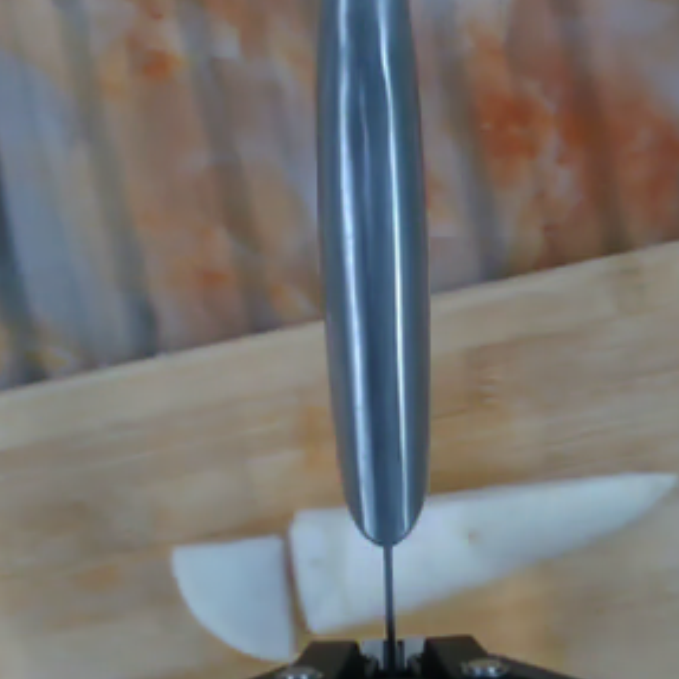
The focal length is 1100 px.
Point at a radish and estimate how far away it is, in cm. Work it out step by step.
Position in the image: (233, 573)
Edges: (226, 543), (238, 649)
Span in the image = sqrt((238 - 226)^2 + (649 - 543)^2) = 107 px
Real span ≈ 3.3 cm
Distance from the camera = focal length * real span / span in the image = 1100 * 3.3 / 107 = 33.9 cm
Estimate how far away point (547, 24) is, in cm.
36.7
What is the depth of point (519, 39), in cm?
36.8
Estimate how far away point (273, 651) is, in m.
0.336
